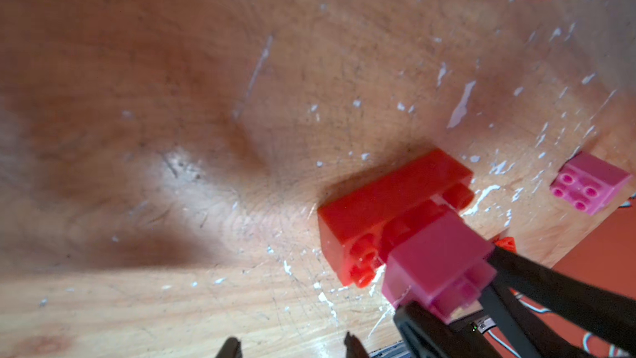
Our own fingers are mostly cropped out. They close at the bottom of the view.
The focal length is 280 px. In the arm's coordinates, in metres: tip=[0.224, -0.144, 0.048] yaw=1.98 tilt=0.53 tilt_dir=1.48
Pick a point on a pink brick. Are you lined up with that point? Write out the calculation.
Pink brick: pixel (590, 181)
Spot straight below the gripper: (253, 272)
Error right in the image ≈ 0.252 m
Error up in the image ≈ -0.029 m, ignoring height (the point only appears above the landing spot because of the viewpoint)
Image right, in the arm's axes = (cos(yaw), sin(yaw)) = (cos(1.98), sin(1.98)) = (-0.398, 0.917)
Image up, in the arm's axes = (-sin(yaw), cos(yaw)) = (-0.917, -0.398)
Move = error right × image right + error up × image up = 0.252 × (-0.398, 0.917) + (-0.029) × (-0.917, -0.398) = (-0.074, 0.243) m
Target = tip + move = (0.224, -0.144) + (-0.074, 0.243) = (0.150, 0.099) m
Length of the move = √((-0.074)² + 0.243²) = 0.254 m
Lined up (within 0.02 m)? 0.254 ≥ 0.02, so no
